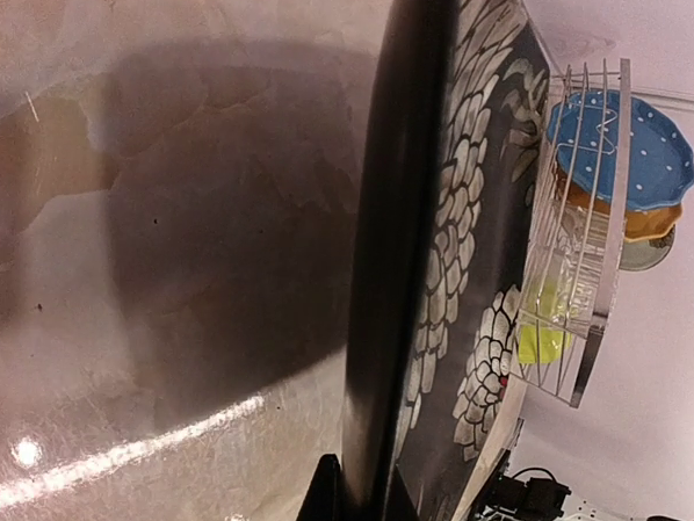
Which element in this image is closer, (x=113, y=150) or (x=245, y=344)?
(x=113, y=150)

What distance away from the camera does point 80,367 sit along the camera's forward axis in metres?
0.09

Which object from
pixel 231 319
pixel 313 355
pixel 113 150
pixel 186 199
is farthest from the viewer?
pixel 313 355

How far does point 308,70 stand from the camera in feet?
0.46

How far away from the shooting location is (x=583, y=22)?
0.40 m

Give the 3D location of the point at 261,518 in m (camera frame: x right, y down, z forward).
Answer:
(-0.040, 0.120, 0.163)

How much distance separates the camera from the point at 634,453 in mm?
675

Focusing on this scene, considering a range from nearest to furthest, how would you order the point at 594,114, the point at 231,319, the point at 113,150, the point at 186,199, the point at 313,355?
the point at 113,150, the point at 186,199, the point at 231,319, the point at 313,355, the point at 594,114

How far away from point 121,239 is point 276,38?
0.08 meters

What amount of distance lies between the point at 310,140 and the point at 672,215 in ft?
1.62

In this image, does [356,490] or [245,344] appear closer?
[356,490]

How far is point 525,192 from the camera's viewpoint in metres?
0.17

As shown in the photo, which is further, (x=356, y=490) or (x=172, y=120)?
(x=172, y=120)

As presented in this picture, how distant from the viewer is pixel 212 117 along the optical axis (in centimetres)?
11.4

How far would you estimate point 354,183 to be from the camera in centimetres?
17.5

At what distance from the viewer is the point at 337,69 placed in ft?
0.50

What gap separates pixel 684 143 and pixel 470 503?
631 mm

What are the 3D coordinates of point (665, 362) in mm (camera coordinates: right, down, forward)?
(640, 203, 633)

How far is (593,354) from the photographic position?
0.32m

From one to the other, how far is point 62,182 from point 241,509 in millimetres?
147

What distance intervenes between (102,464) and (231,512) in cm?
7.0

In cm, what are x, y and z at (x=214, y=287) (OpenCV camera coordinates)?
(-4.2, 0.8, 12.6)

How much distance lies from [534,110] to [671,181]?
1.203ft
